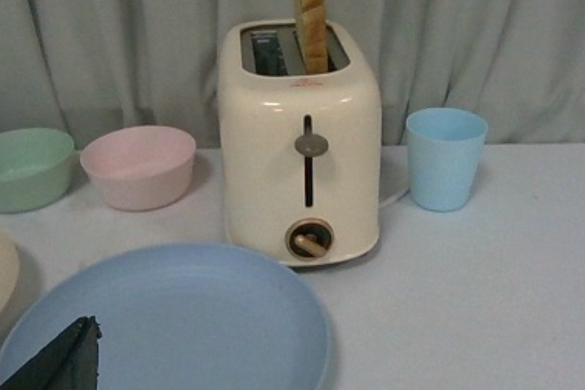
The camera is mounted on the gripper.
Question: Sliding the camera sideways to get the pale blue cup out of the shot quickest, which way should it move, right or left?
Answer: Left

Question: If this image were mirrored top-to-bottom, would the pale blue cup then be to the left or right of the toaster?
Answer: Right

